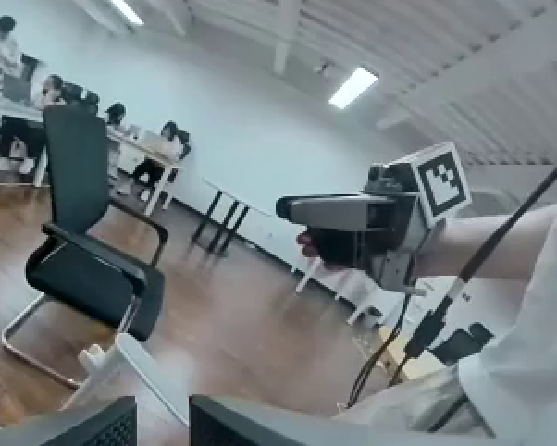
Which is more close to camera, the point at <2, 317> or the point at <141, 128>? point at <2, 317>
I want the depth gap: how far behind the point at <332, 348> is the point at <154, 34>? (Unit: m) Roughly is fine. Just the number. 1.3
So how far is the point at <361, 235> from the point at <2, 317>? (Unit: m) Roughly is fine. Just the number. 1.4
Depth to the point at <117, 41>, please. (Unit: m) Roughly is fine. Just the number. 4.1
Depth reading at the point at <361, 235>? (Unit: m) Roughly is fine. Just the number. 0.3
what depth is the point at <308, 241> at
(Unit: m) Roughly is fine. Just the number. 0.3
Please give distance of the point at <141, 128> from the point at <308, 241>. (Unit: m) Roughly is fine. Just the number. 3.8
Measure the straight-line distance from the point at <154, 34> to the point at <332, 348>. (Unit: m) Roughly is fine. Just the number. 5.5
